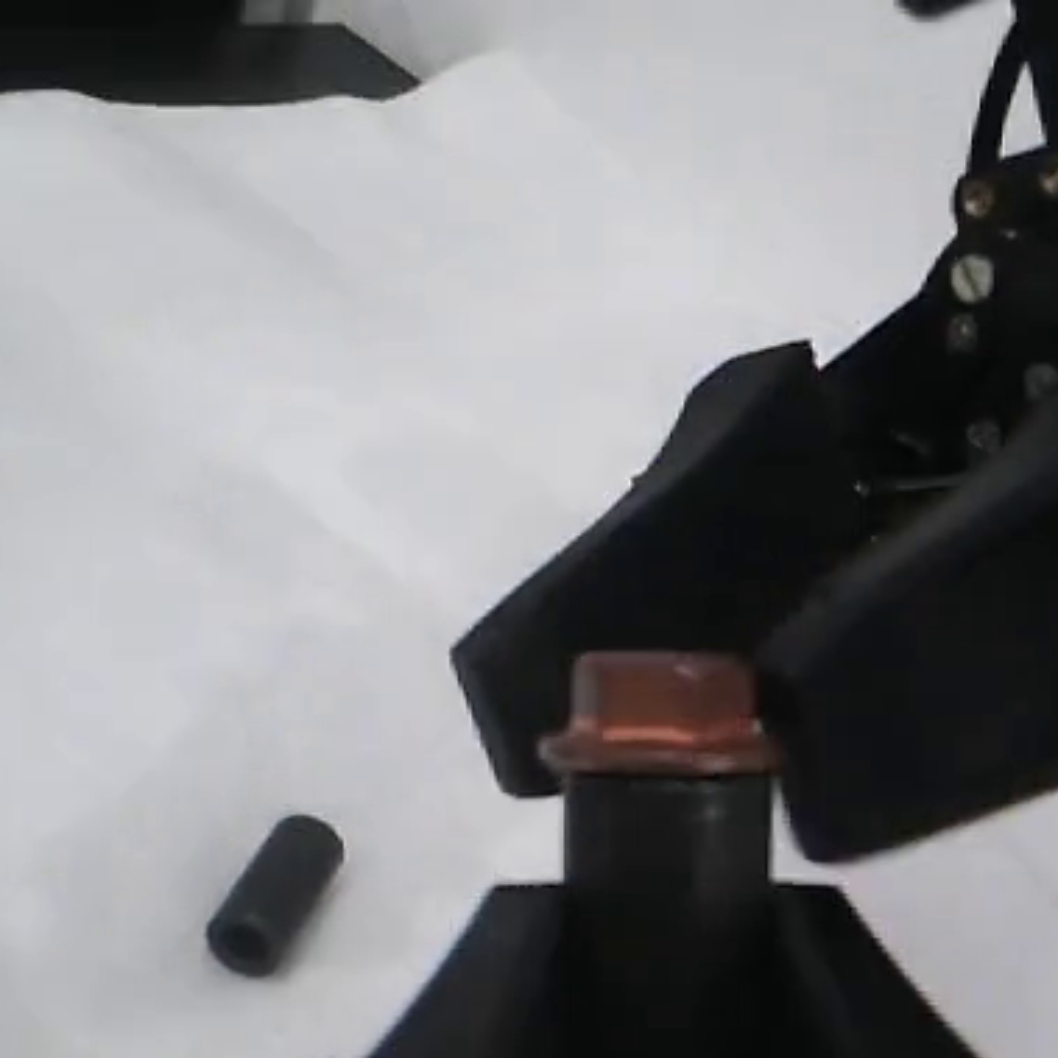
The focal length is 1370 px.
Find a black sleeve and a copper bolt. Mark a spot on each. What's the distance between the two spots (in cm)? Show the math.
Black sleeve: pixel (654, 953), depth: about 10.6 cm
Copper bolt: pixel (654, 716), depth: about 10.9 cm
Difference across the image: about 1.8 cm
Depth difference = 10.9 - 10.6 = 0.3 cm
Distance = sqrt(difference across the image^2 + depth difference^2) = sqrt(1.8^2 + 0.3^2) = 1.8 cm
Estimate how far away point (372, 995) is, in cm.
30.1
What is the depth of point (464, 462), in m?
0.476
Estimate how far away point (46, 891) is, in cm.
28.4
